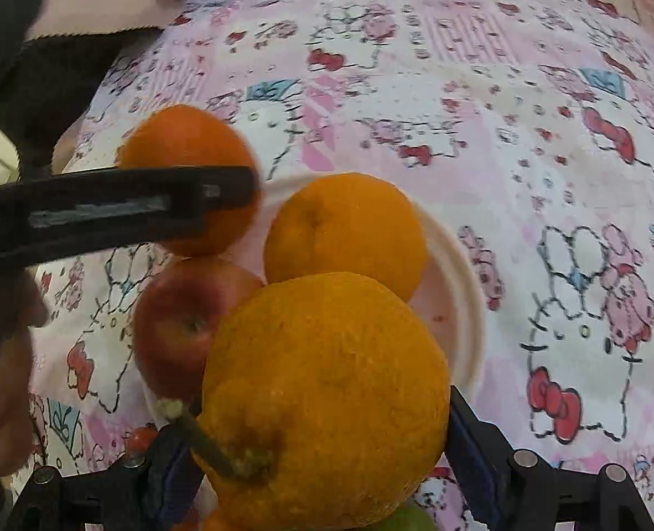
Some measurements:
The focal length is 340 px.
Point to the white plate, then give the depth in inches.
(463, 288), 6.6in
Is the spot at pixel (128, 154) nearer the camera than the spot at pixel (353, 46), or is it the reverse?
The spot at pixel (128, 154) is closest.
